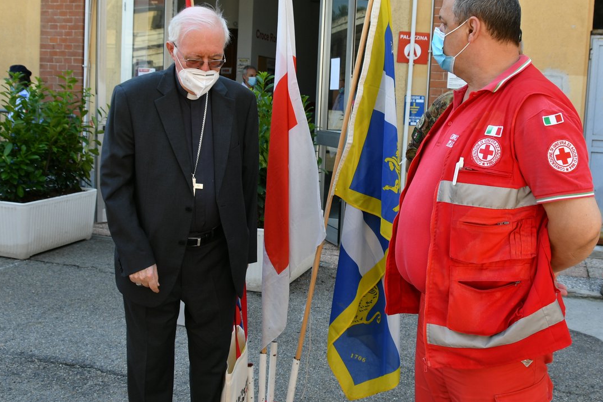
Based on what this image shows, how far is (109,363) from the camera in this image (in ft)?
13.6

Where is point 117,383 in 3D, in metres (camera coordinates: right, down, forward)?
(-1.09, 1.09, 3.86)

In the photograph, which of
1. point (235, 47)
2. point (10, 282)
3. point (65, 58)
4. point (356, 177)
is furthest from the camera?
point (235, 47)

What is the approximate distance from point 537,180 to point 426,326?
58 centimetres

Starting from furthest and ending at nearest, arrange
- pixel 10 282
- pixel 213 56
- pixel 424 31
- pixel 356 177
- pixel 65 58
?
1. pixel 65 58
2. pixel 424 31
3. pixel 10 282
4. pixel 356 177
5. pixel 213 56

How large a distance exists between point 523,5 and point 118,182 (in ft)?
18.3

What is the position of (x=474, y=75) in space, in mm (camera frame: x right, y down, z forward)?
(583, -423, 2051)

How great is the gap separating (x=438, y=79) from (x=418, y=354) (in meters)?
5.19

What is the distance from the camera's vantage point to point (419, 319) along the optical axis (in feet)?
7.46

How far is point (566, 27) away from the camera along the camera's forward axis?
660cm

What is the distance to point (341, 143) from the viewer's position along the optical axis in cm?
308

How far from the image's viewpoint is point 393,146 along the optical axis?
3.17m

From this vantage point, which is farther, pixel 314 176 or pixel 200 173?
pixel 314 176

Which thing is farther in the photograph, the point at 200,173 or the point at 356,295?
the point at 356,295

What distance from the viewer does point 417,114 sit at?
281 inches

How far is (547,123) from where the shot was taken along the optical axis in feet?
5.79

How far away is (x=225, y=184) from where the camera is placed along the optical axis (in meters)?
2.76

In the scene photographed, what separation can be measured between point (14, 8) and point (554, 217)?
8732 mm

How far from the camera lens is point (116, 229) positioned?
8.72ft

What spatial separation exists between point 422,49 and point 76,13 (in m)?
4.60

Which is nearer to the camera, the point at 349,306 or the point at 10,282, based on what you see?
the point at 349,306

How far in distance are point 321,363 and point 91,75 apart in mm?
5658

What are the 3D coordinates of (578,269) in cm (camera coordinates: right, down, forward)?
(285, 71, 632)
